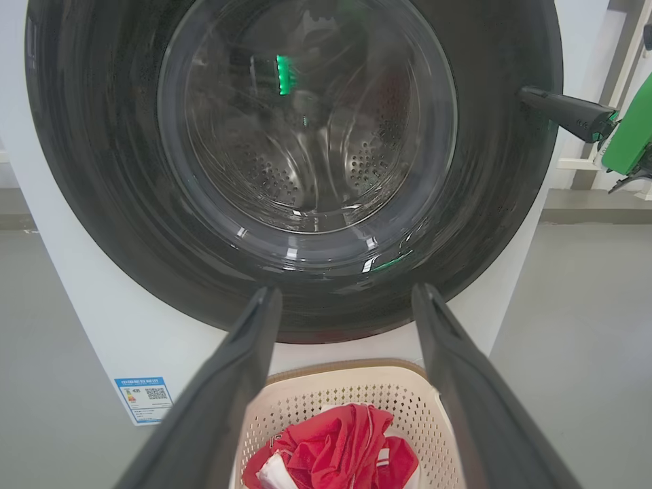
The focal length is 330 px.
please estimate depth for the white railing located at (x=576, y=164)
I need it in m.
1.317
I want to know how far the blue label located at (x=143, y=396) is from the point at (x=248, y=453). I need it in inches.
7.7
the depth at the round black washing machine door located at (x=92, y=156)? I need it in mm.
328
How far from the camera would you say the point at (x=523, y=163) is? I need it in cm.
33.4
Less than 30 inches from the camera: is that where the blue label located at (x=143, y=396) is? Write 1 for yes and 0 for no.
1
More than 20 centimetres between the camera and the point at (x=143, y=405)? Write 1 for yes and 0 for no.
1
